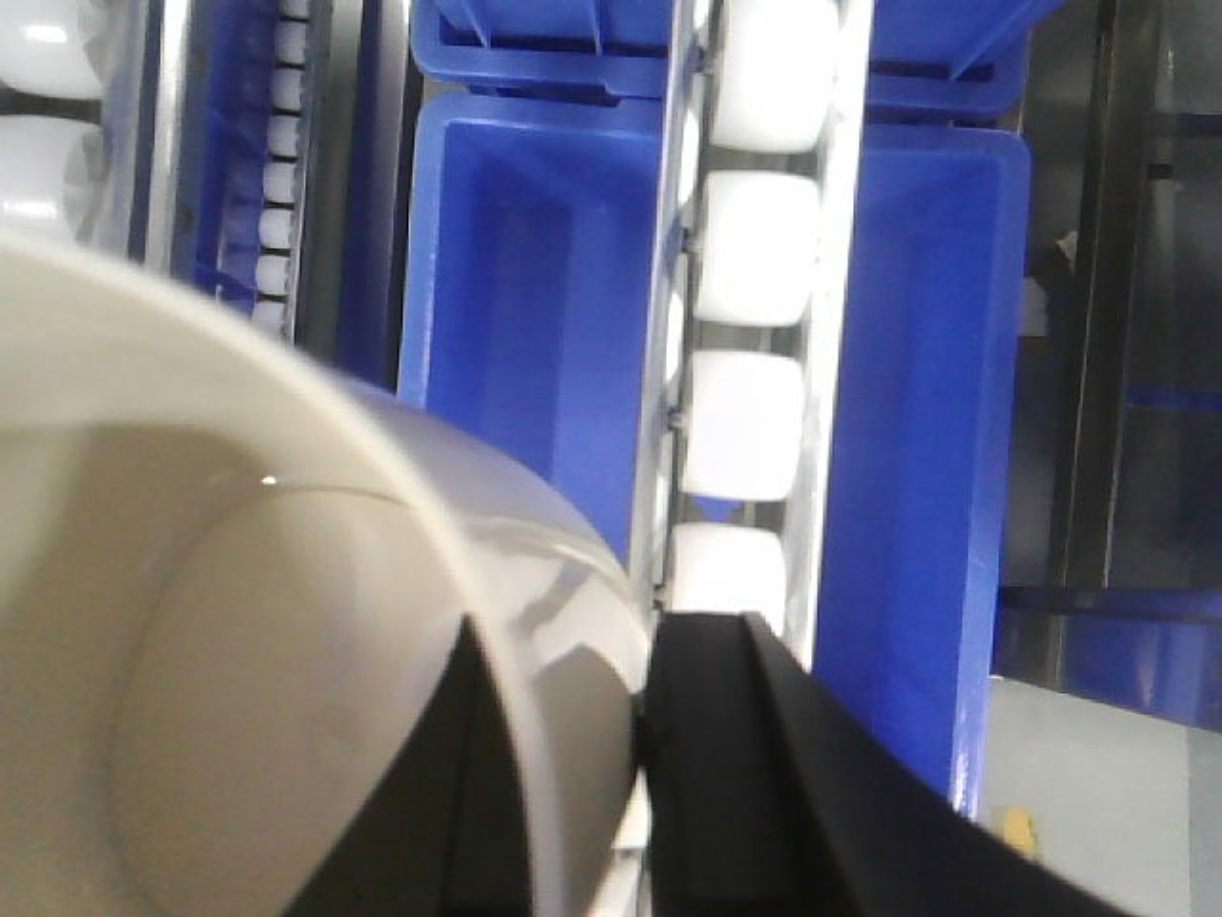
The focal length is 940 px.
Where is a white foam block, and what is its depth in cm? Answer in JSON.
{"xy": [760, 214], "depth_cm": 19.7}
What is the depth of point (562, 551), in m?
0.113
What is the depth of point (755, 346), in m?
0.201
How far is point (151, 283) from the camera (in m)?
0.098
